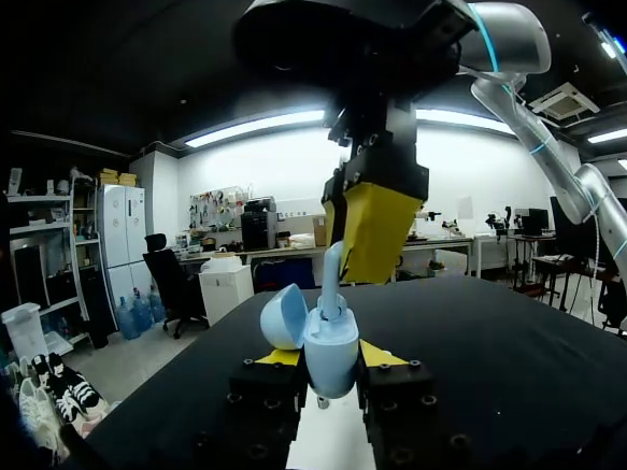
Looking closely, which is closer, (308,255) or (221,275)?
(221,275)

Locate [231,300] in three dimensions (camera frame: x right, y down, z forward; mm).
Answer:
(-815, 625, 2068)

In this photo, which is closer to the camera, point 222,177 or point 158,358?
point 158,358

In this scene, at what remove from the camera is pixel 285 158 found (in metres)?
3.138

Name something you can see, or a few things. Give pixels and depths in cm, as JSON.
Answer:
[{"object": "pale blue earbud", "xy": [330, 279], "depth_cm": 9.0}, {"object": "light blue earbud case", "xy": [330, 352], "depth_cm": 7.8}]

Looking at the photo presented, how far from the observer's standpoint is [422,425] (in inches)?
1.62

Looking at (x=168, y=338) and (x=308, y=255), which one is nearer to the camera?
(x=168, y=338)

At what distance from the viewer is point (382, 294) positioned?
53.3cm

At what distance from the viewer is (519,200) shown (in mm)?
2468

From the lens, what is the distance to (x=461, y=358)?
8.21 inches

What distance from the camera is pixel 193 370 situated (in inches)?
9.67

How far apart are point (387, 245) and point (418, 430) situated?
0.062 meters

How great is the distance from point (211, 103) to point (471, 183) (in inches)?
158.90

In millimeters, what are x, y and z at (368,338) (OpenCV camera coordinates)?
(83, 159, 318)

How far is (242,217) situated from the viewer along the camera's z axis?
2619 millimetres

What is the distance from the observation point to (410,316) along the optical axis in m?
0.371

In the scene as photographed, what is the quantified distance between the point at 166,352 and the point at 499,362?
7.788 feet

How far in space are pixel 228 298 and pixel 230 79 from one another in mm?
2896
